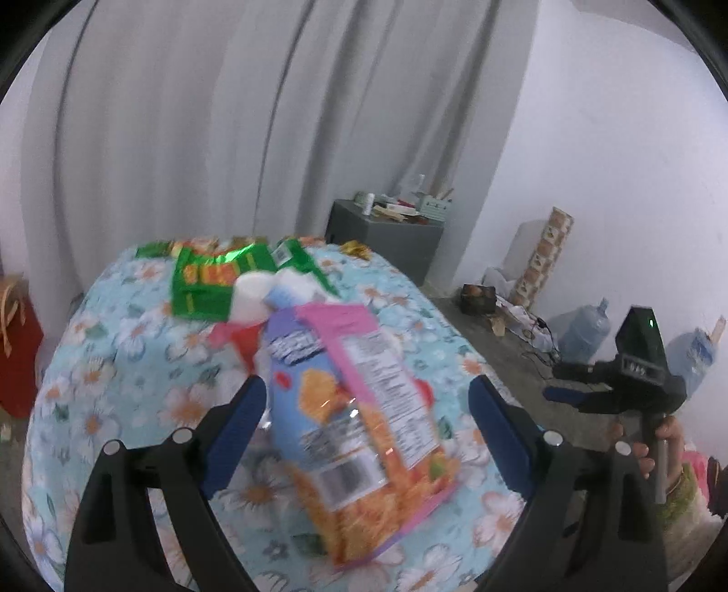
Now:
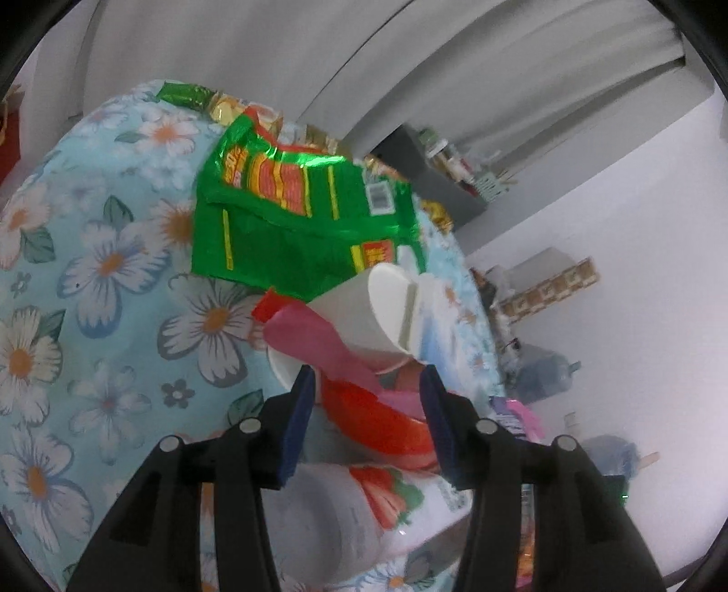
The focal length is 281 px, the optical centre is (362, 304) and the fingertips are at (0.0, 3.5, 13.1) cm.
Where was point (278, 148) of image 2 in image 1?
[214, 256]
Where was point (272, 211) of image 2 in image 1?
[216, 288]
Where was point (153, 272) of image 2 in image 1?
[159, 329]
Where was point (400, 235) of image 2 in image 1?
[301, 268]
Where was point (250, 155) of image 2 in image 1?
[198, 266]
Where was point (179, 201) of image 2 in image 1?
[165, 298]
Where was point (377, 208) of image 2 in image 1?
[281, 261]
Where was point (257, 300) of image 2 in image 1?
[213, 326]
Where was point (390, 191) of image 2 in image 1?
[286, 247]
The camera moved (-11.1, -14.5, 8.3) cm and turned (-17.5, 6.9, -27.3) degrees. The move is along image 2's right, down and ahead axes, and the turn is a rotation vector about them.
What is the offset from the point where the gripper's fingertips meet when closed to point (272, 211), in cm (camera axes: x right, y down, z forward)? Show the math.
Same point in image 1: (216, 288)
Lens distortion: too large to triangulate
Depth ≈ 20.6 cm
Right of the camera ≈ -7.1 cm
Down from the camera ≈ -7.4 cm
From the fingertips = (right, down, depth) − fingertips = (-7.1, -7.4, 20.6) − (0.0, 3.5, 13.1) = (-7.1, -10.9, 7.5) cm
Is that point where the fingertips would close? no
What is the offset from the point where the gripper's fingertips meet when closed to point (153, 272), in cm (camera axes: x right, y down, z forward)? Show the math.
Same point in image 1: (159, 329)
Lens distortion: too large to triangulate
Depth ≈ 13.6 cm
Right of the camera ≈ -12.8 cm
Down from the camera ≈ -2.0 cm
From the fingertips = (right, down, depth) − fingertips = (-12.8, -2.0, 13.6) − (0.0, 3.5, 13.1) = (-12.8, -5.5, 0.5) cm
Is that point where the fingertips would close? no
